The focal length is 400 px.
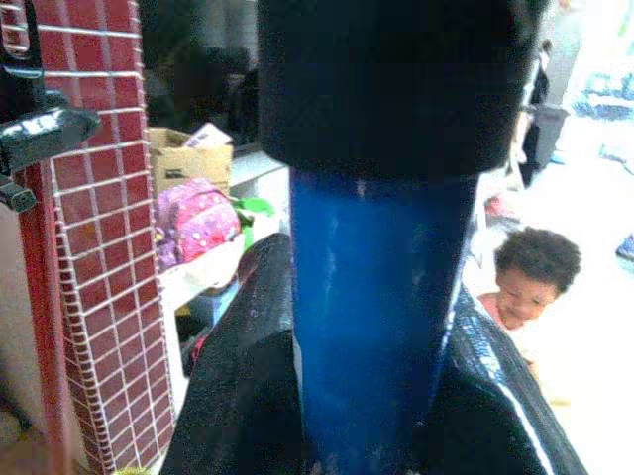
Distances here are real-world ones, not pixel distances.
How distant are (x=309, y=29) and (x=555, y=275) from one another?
93.4cm

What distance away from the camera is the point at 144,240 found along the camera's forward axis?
70.2cm

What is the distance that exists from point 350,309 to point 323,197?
17 millimetres

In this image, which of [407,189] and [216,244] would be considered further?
[216,244]

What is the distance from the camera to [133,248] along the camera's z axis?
68.3 centimetres

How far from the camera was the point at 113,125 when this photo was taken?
585mm

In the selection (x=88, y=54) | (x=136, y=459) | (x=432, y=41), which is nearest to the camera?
(x=432, y=41)

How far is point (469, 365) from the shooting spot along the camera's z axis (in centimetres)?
6.1

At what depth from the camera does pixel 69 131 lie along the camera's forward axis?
0.270 meters

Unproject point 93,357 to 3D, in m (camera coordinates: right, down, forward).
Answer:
(-0.371, 0.212, 0.666)

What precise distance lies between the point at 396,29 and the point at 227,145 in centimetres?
110.8

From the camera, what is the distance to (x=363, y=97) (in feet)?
0.169

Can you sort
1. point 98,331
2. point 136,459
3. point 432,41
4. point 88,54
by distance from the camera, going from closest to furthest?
point 432,41 < point 88,54 < point 98,331 < point 136,459

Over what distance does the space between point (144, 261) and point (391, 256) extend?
73.0 centimetres

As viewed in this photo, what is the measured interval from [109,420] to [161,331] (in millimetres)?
177

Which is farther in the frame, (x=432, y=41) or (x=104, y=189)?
(x=104, y=189)

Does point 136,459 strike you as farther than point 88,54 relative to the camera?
Yes

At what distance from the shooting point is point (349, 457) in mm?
58

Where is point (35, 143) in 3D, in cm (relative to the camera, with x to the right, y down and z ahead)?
(-17.3, -5.3, 24.7)

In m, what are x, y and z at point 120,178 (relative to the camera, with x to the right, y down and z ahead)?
(-0.304, -0.081, 0.622)

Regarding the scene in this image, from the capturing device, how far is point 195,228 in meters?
0.908

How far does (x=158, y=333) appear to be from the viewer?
0.796 metres
